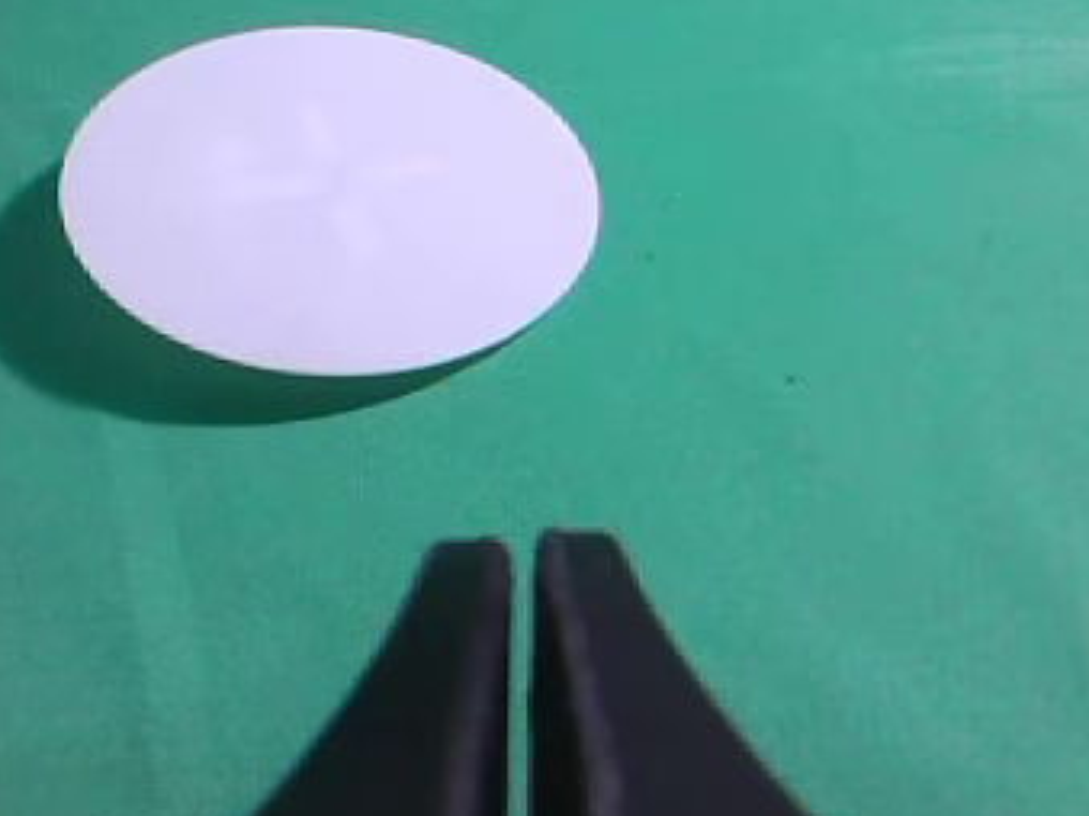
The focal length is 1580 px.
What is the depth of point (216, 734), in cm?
25.0
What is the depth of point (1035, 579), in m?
0.268
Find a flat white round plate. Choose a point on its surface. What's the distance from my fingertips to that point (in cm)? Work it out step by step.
Where the fingertips would meet: pixel (530, 658), depth ~ 12.0 cm
Flat white round plate: pixel (332, 200), depth ~ 34.2 cm
Ahead = object depth - fingertip depth = 34.2 - 12.0 = 22.2 cm
Right of the fingertips ~ -3.9 cm
Down from the fingertips ~ -4.1 cm
Distance = sqrt(ahead**2 + right**2 + down**2) = sqrt(22.2**2 + (-3.9)**2 + (-4.1)**2) = 22.9 cm
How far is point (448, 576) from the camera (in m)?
0.109
